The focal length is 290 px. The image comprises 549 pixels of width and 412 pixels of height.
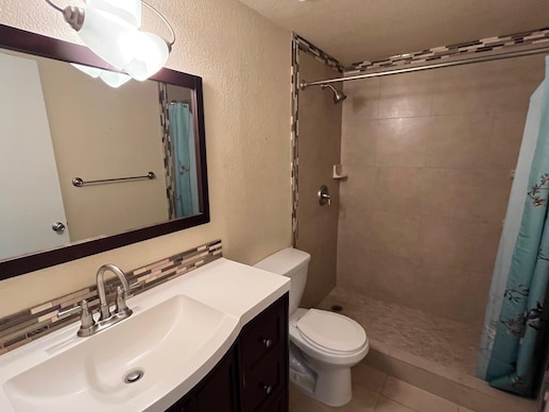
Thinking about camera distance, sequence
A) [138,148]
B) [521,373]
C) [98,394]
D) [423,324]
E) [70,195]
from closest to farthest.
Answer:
[98,394] → [70,195] → [138,148] → [521,373] → [423,324]

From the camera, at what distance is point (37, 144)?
91 centimetres

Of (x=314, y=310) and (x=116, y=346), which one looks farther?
(x=314, y=310)

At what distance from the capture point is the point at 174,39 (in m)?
1.08

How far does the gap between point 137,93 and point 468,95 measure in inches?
80.5

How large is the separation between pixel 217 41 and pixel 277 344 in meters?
1.37

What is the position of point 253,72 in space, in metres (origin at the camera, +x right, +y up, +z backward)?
(-0.11, 0.70, -1.54)

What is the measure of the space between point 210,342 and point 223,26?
52.3 inches

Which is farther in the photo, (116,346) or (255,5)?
(255,5)

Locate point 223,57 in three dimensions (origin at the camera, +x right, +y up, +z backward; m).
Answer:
(-0.24, 0.69, -1.37)

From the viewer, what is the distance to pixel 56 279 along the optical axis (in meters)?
0.91

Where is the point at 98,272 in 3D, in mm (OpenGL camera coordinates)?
(-564, -214, -935)

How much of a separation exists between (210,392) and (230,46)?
1428mm

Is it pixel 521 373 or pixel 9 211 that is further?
pixel 521 373

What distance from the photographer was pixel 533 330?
1402 millimetres

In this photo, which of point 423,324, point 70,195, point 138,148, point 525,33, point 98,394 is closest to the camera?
point 98,394

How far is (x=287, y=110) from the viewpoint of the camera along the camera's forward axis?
5.98ft

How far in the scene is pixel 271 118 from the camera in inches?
66.9

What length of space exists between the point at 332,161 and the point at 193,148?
141 cm

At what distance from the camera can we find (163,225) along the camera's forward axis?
1194 mm

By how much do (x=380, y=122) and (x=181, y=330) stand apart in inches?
80.8

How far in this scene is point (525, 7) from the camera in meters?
1.45

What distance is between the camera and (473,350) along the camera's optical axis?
1866mm
